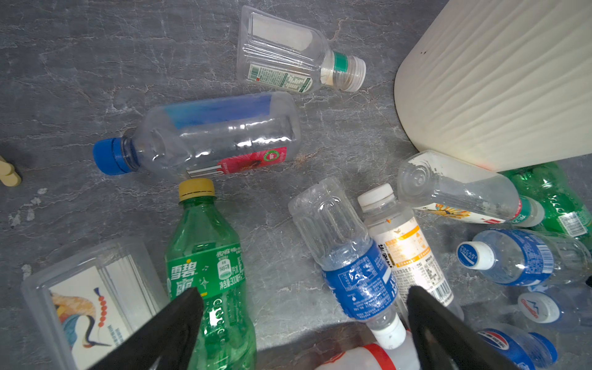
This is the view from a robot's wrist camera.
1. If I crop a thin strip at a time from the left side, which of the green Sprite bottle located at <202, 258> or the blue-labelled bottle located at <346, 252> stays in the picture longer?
the blue-labelled bottle
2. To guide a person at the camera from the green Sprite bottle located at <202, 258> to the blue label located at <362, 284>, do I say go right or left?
right
